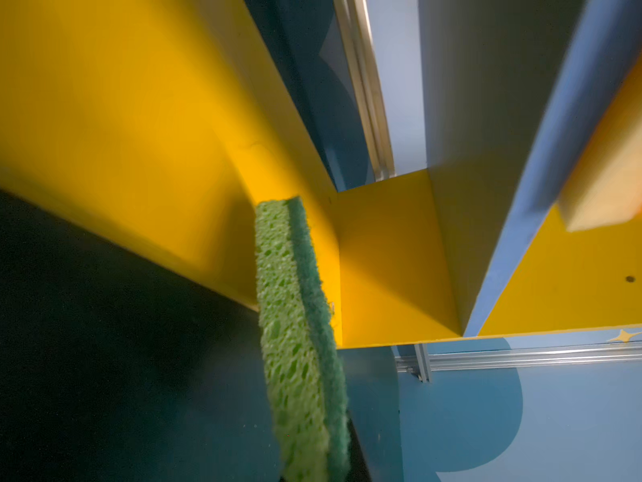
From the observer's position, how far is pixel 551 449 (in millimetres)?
591

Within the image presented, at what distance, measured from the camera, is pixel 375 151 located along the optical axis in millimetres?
365

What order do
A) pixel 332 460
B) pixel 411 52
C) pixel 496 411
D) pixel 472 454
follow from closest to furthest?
pixel 332 460 < pixel 411 52 < pixel 472 454 < pixel 496 411

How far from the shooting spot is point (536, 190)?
0.077 metres

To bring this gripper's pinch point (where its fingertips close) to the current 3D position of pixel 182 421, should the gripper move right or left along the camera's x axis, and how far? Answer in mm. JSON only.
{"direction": "left", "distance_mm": 59}

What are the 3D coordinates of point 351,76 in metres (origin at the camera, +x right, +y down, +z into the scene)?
(0.034, -0.168, 0.317)

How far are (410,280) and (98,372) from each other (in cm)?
26.6

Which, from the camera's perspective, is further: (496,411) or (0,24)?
(496,411)

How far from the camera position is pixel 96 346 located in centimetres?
8.7

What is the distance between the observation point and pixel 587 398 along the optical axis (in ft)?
2.079

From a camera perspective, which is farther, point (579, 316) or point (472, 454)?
point (472, 454)

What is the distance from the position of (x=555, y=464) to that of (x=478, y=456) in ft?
0.518

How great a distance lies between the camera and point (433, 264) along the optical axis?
28.6 centimetres

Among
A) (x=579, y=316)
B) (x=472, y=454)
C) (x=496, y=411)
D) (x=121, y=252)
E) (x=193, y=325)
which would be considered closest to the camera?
(x=121, y=252)

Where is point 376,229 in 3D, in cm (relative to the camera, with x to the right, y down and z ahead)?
(6.8, -1.1, 33.1)

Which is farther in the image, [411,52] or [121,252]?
[411,52]

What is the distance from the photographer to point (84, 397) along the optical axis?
0.080 metres

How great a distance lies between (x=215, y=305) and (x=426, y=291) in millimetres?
217

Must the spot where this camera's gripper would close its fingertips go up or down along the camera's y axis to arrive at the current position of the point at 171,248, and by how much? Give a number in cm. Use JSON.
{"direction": "up", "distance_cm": 5.6}

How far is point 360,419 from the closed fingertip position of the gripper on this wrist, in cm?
30.9

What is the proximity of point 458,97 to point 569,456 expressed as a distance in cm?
85.2

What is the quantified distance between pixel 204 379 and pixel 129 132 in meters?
0.101

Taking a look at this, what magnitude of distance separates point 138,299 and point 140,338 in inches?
0.54

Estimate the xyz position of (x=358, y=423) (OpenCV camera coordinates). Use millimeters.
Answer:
(50, 226, 336)

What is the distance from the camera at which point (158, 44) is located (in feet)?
0.405

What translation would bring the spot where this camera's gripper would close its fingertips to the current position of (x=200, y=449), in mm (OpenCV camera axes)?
(-54, 27, 24)

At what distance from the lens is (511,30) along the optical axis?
7.1 cm
